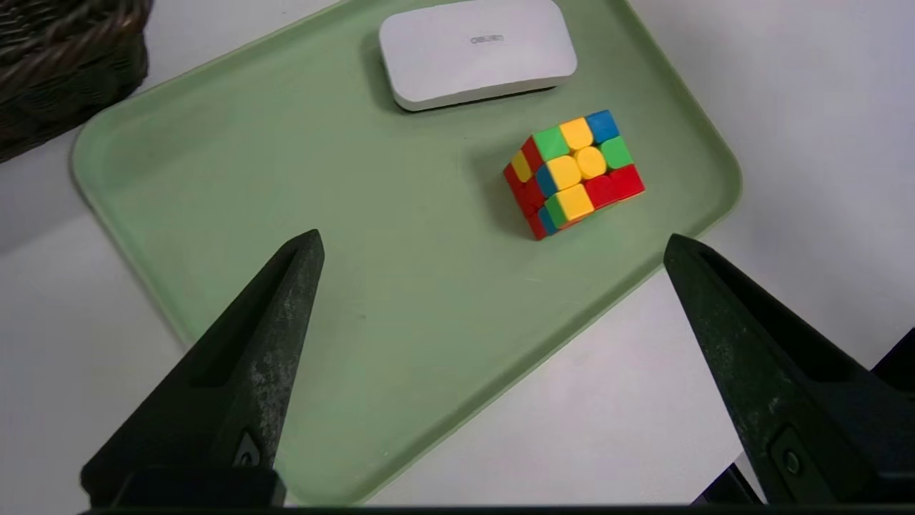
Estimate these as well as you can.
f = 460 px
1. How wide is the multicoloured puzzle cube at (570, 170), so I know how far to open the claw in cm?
7.5 cm.
